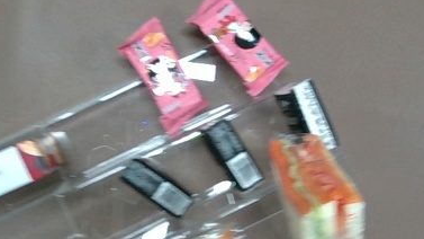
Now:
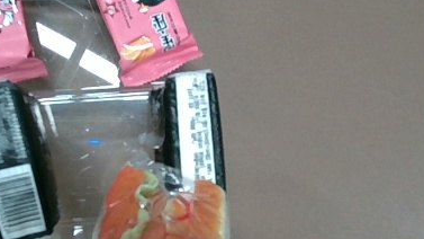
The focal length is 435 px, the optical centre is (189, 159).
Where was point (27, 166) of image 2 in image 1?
[243, 153]
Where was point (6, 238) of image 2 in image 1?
[244, 187]
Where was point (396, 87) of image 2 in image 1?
[408, 27]
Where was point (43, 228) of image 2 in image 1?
[260, 177]
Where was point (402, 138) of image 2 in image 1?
[423, 58]
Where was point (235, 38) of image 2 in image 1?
[296, 39]
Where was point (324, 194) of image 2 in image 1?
[383, 112]
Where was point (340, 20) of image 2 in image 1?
[357, 0]
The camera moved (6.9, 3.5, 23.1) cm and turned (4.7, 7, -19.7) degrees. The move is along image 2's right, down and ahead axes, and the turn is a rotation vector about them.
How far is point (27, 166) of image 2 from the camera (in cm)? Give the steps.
In image 1: (243, 153)
Lens distortion: small
With the camera's turn undone = (243, 153) rotated by (-4.7, -7, 19.7) degrees = (183, 197)
Shift in x = 183 - 27 = 156 px
Pixels from centre = 183 - 189 = -6 px
Depth = (focal length · move right - pixels from centre · move ahead) / shift = (435 · 6.9 - (-6) · 23.1) / 156 = (3001.5 - (-138.6)) / 156 = 3140.1 / 156 = 20.1 cm
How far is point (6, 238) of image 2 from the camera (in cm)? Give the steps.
In image 1: (244, 187)
Lens distortion: small
With the camera's turn undone = (244, 187) rotated by (-4.7, -7, 19.7) degrees = (173, 230)
Shift in x = 173 - 6 = 167 px
Pixels from centre = 173 - 189 = -16 px
Depth = (focal length · move right - pixels from centre · move ahead) / shift = (435 · 6.9 - (-16) · 23.1) / 167 = (3001.5 - (-369.6)) / 167 = 3371.1 / 167 = 20.2 cm
